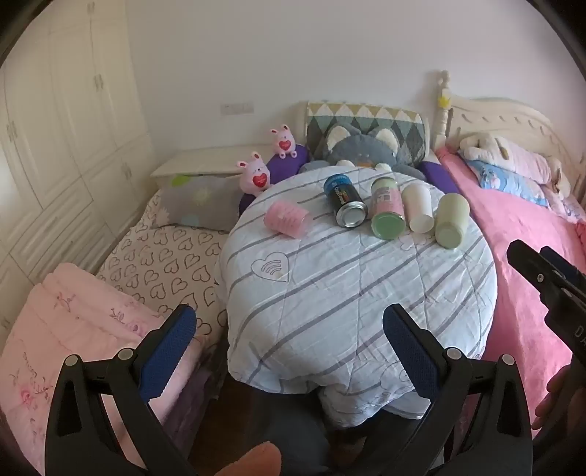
Dragging the plain white cup near [416, 195] to the right in the image: away from the centre or toward the centre? Answer in JSON.
=> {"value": "away from the centre"}
Moving the pale green cup near [452, 215] away from the photo's centre by pulling: which side is the puller on, right or left? Answer in JSON.
=> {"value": "right"}
